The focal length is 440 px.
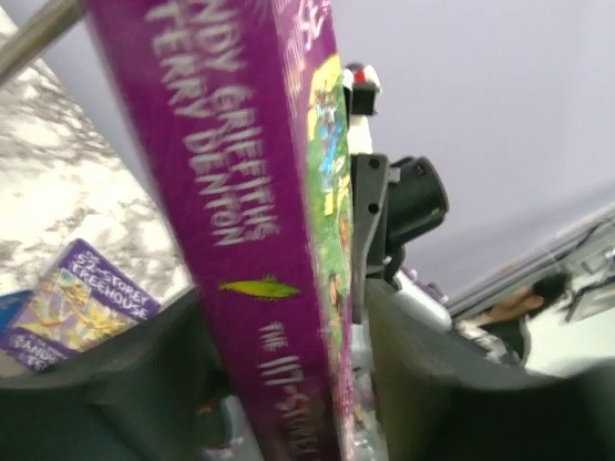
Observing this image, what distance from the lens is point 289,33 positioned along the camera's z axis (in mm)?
68

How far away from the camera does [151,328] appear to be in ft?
0.321

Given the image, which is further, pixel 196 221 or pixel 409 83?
pixel 409 83

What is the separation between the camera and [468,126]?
715 mm

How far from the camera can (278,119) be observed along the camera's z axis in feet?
0.227

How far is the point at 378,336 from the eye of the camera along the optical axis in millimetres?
118

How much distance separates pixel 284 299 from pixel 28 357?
36.9 cm

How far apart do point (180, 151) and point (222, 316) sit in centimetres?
3.7

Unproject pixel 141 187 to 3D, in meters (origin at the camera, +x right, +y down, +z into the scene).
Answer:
(-0.286, -0.073, 0.747)

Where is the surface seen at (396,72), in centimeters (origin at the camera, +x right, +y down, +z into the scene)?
(14.1, -25.2, 69.2)

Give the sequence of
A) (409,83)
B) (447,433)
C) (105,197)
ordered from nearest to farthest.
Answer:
1. (447,433)
2. (105,197)
3. (409,83)

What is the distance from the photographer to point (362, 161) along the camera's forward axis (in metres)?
0.288

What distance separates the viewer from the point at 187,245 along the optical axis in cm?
8.0

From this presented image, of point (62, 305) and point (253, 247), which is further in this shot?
point (62, 305)

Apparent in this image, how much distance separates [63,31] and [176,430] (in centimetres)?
40.0

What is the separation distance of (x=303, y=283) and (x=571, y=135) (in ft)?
2.551

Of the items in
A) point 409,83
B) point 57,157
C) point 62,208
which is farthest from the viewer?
point 409,83

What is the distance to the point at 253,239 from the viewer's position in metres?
0.081

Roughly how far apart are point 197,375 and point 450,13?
69.7 cm

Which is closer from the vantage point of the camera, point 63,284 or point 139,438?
point 139,438

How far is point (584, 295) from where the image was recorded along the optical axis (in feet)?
2.117

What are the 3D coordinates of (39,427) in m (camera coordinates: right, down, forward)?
(-0.033, 0.024, 0.052)

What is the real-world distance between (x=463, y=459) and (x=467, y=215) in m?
0.751
